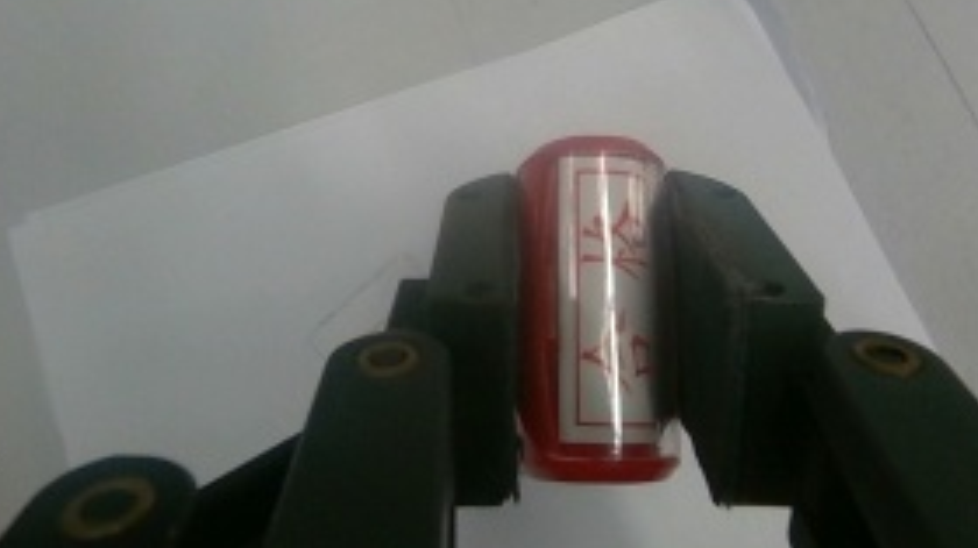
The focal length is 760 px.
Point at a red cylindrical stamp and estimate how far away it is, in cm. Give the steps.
Pixel: (592, 403)
Opposite edges: (594, 137), (599, 479)
Apparent span = √((599 − 594)² + (479 − 137)²) = 342 px
Actual span ≈ 4.3 cm
Depth = focal length × actual span ÷ apparent span = 760 × 4.3 ÷ 342 = 9.6 cm
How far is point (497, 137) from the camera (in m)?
0.148
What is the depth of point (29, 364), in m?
0.133
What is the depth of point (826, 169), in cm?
14.8
